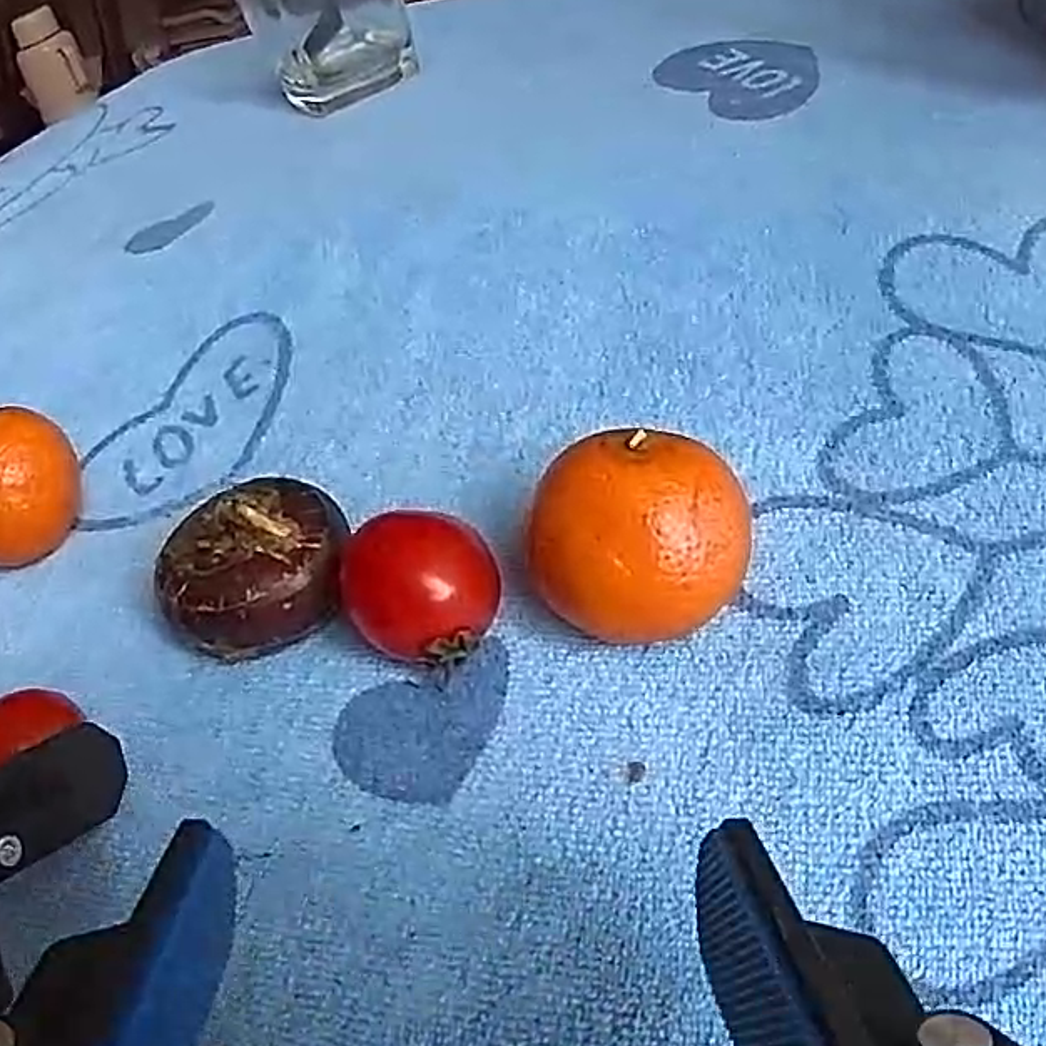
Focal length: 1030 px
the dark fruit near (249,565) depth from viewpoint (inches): 7.7
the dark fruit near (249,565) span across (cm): 4.0
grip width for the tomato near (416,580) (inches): 1.2
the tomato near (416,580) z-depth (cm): 18.0
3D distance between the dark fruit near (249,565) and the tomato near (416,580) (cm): 3.6
